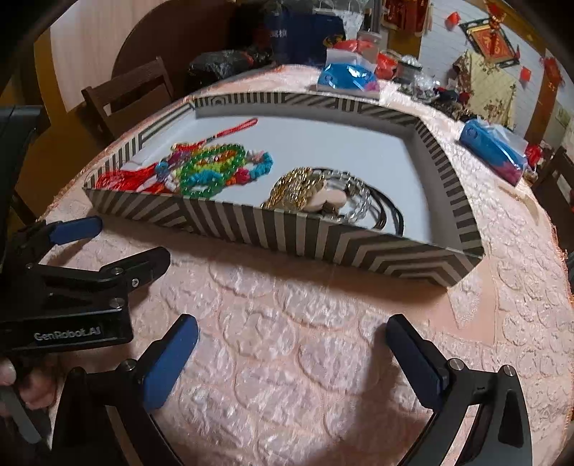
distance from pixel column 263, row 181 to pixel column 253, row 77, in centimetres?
54.4 centimetres
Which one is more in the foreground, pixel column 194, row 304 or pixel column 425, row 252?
Pixel column 425, row 252
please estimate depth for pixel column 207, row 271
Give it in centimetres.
12.9 centimetres
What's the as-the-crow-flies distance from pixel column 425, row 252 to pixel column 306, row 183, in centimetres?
8.5 centimetres
